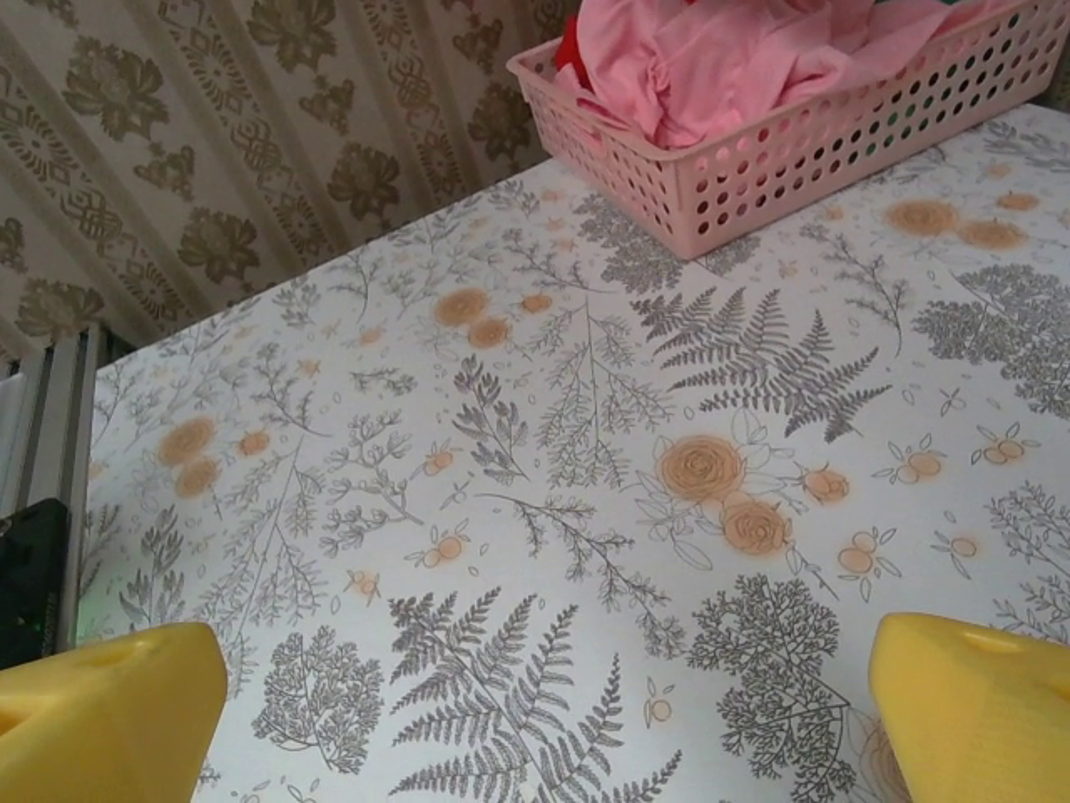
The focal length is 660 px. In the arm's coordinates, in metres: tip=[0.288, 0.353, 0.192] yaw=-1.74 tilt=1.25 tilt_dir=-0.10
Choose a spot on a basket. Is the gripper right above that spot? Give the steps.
Basket: at (803, 159)
Going straight down, the gripper lands: below the image
Gap right in the image: about 0.149 m
Gap up in the image: about 0.357 m
Image right, in the arm's axes = (cos(yaw), sin(yaw)) = (cos(-1.74), sin(-1.74)) = (-0.168, -0.986)
Image up, in the arm's axes = (-sin(yaw), cos(yaw)) = (0.986, -0.168)
Move = gap right * image right + gap up * image up = 0.149 * (-0.168, -0.986) + 0.357 * (0.986, -0.168) = (0.327, -0.207) m
New position = tip + move = (0.288, 0.353) + (0.327, -0.207) = (0.615, 0.146) m
Distance to move = sqrt(0.327^2 + (-0.207)^2) = 0.387 m
Lined up (within 0.02 m)? 0.387 >= 0.02, so no
